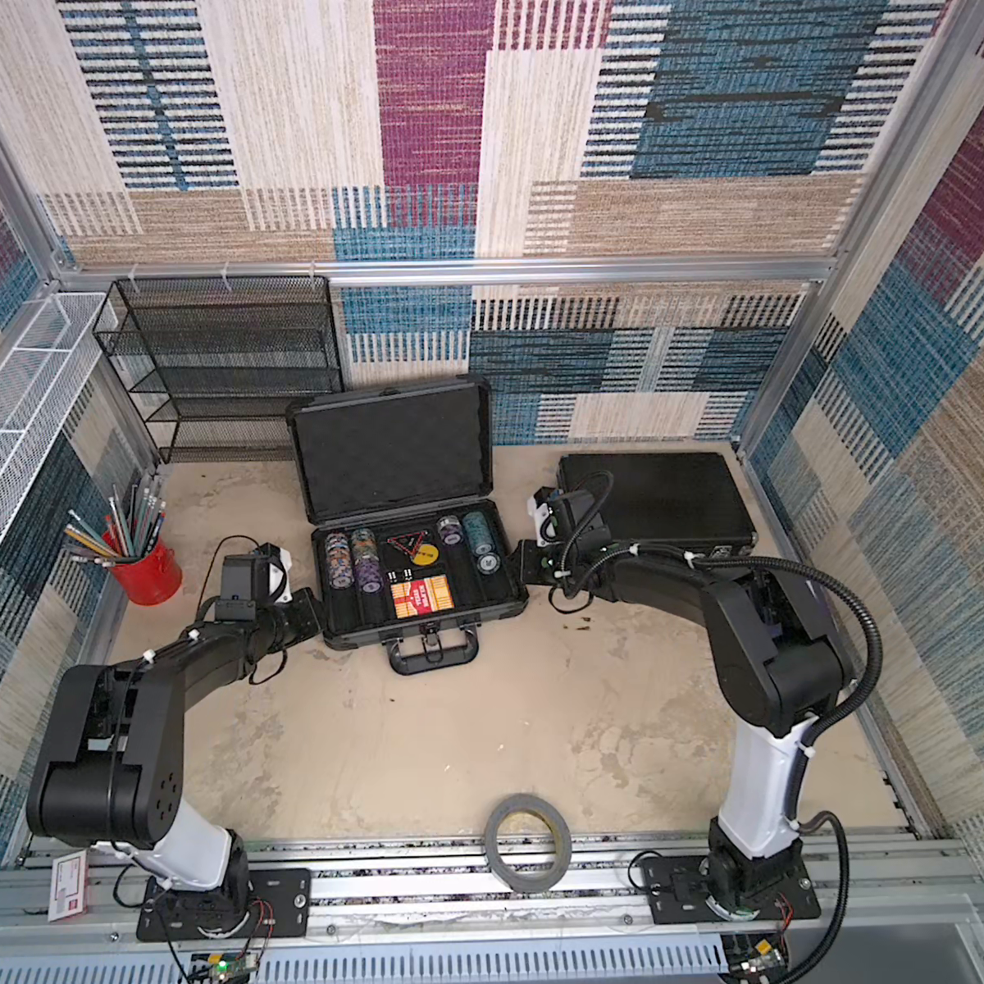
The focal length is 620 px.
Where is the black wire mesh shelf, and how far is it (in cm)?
(177, 336), 106.2 cm
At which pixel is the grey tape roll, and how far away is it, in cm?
(517, 880), 74.1 cm
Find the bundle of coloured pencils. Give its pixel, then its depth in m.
(131, 528), 0.981 m
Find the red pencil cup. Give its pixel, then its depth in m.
(159, 571), 0.966 m
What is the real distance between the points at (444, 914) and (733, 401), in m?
1.008
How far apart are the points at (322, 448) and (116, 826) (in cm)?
63.3
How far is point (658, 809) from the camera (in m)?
0.815
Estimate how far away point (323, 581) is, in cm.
99.3
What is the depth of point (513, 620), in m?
0.995
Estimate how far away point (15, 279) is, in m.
0.878
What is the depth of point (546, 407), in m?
1.205
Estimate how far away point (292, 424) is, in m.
0.948
